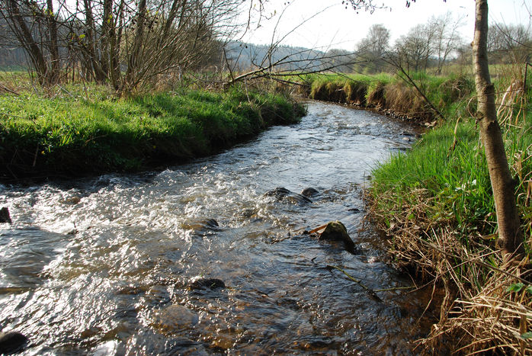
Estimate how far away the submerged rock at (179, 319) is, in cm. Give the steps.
Endpoints: (154, 319), (199, 319)
Physical span ~ 32.4 cm
Span in the image = 199 - 154 = 45 px
Focal length ~ 330 px
Depth = focal length * physical span / span in the image = 330 * 32.4 / 45 = 237.6 cm
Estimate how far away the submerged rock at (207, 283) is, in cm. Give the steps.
Endpoints: (190, 284), (225, 284)
Physical span ~ 29.2 cm
Span in the image = 225 - 190 = 35 px
Depth = focal length * physical span / span in the image = 330 * 29.2 / 35 = 275.3 cm
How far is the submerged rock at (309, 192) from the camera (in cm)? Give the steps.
Endpoints: (300, 194), (318, 191)
Physical span ~ 28.0 cm
Span in the image = sqrt((318 - 300)**2 + (194 - 191)**2) = 18 px
Depth = focal length * physical span / span in the image = 330 * 28.0 / 18 = 513.3 cm
